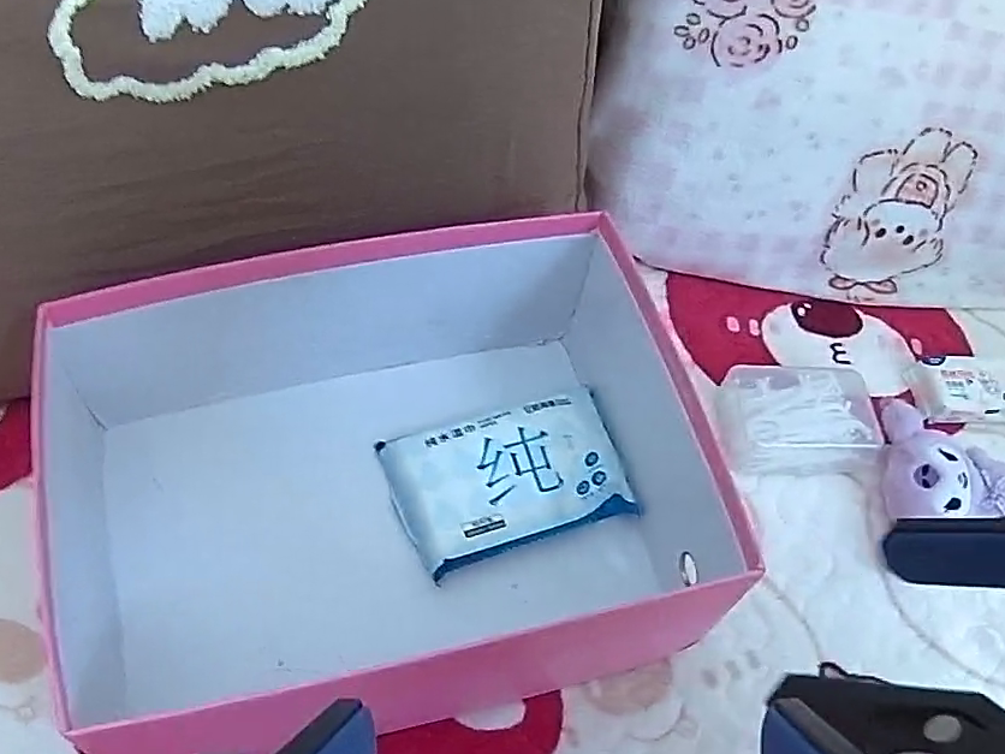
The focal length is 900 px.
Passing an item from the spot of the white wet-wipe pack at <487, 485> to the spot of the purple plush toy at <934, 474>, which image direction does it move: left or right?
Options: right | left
right

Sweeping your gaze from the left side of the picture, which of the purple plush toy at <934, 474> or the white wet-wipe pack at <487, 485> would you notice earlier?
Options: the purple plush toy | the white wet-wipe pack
the white wet-wipe pack

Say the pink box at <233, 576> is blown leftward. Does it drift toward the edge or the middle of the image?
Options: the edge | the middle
the edge

